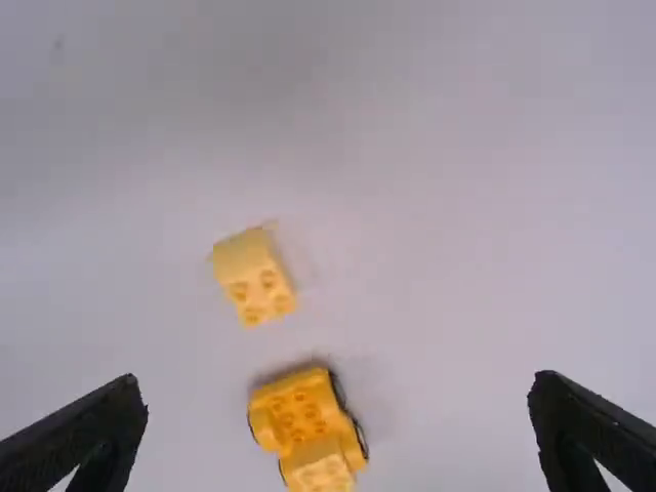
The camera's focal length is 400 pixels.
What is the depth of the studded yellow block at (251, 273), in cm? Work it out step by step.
Actual span ≈ 5.1 cm
Opposite edges: (238, 233), (268, 321)
Apparent span = √((268 − 238)² + (321 − 233)²) = 93 px
Distance from the camera = focal length × actual span / apparent span = 400 × 5.1 / 93 = 21.9 cm
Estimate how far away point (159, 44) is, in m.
0.18
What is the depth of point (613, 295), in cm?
27.9
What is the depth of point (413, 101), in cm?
20.6
